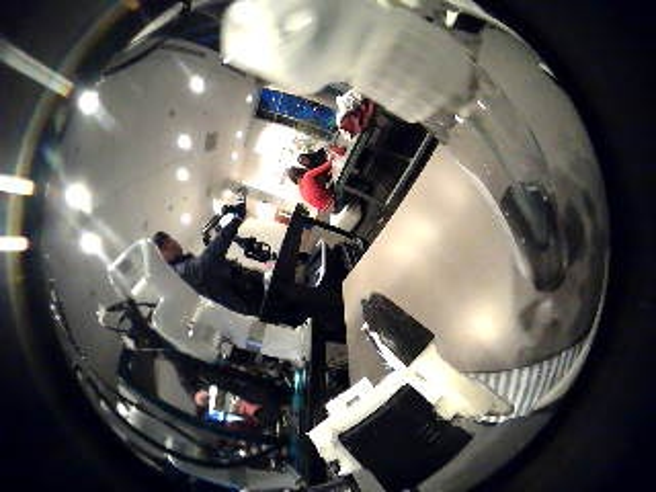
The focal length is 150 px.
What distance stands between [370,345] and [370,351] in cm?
1.2

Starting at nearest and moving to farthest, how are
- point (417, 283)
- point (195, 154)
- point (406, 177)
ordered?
1. point (417, 283)
2. point (406, 177)
3. point (195, 154)

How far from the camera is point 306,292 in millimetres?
657

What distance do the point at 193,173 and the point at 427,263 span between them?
548.8cm

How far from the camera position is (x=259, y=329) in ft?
1.27

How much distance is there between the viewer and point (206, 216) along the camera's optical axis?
4665 mm

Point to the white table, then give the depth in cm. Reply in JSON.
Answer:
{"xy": [462, 206], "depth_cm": 17.0}

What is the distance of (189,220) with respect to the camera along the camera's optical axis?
3.87 m

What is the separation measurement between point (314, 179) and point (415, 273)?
5.810ft

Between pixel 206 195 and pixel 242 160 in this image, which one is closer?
pixel 206 195

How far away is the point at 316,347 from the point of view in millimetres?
364

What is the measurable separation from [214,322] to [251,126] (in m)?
7.52

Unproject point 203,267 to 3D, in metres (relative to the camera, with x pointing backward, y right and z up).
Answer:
(-0.749, -0.702, -0.147)

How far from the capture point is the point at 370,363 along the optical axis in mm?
229

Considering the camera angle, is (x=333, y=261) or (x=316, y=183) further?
(x=316, y=183)

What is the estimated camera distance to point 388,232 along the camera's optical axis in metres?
0.33

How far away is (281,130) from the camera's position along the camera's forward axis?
212.12 inches

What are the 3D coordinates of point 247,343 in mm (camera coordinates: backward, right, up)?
(-356, -218, -284)
